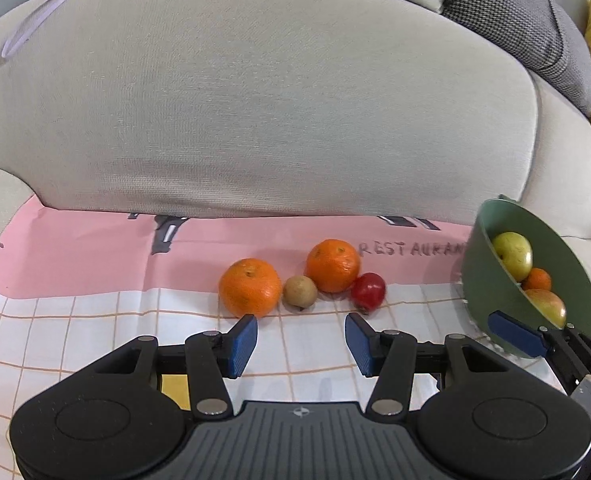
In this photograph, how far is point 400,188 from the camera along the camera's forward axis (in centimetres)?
35.6

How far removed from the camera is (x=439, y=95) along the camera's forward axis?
31.0cm

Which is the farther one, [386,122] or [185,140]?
[386,122]

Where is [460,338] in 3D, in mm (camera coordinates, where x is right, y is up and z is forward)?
(57, -34, 89)

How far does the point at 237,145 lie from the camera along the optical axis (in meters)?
0.297

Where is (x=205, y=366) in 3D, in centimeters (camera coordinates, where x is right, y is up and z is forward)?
(-2.6, -3.6, 7.7)

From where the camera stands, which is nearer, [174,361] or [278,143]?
[174,361]

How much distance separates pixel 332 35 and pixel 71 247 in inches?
13.92

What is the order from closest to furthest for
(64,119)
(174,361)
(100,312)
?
(174,361), (100,312), (64,119)

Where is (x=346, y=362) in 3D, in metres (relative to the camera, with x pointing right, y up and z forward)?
(0.039, -0.094, 0.214)

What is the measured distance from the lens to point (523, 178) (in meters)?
0.394

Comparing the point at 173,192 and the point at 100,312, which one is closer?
the point at 100,312

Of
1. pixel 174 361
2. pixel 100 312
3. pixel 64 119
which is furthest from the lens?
pixel 64 119

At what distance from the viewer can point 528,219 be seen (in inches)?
11.62

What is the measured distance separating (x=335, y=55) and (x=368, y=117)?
80 millimetres

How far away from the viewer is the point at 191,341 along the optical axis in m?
0.092

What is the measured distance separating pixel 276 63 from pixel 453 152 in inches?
9.86

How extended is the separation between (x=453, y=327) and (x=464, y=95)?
29.4 centimetres

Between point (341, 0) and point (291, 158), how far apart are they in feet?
0.661

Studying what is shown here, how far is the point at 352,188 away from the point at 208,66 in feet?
0.701

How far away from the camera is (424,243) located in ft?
1.066

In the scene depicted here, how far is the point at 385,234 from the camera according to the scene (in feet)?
1.060

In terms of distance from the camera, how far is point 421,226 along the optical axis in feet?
1.162
